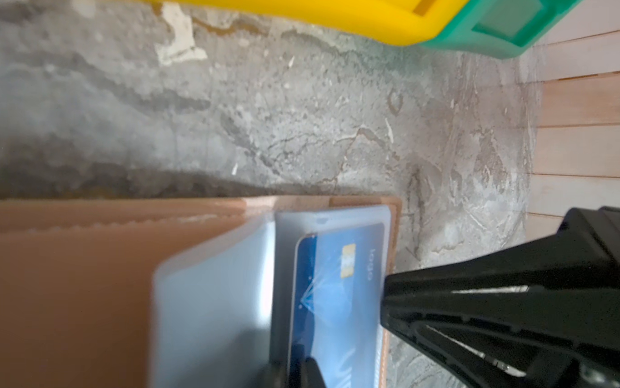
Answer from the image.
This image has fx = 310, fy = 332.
Query: Estimate the camera's range to the blue card at [337, 294]. Answer in cm. Reply in plain English.
Result: The depth of the blue card at [337, 294] is 10.8 cm.
Query: closer one? the point at [468, 171] / the point at [590, 166]
Reply in plain English.
Result: Between the point at [590, 166] and the point at [468, 171], the nearer to the camera turns out to be the point at [468, 171].
Query: Depth of the point at [315, 140] from the viewer? Answer in cm. Reply in plain English.
Result: Relative to the camera, the point at [315, 140] sits at a depth of 11.0 cm.
Query: Less than 20 cm from the camera: is that where the point at [329, 156] is?
Result: Yes.
Query: Okay, the point at [356, 68] versus the point at [395, 52]: which one's closer to the camera? Reply in plain English.
Result: Looking at the point at [356, 68] and the point at [395, 52], the camera sits closer to the point at [356, 68].
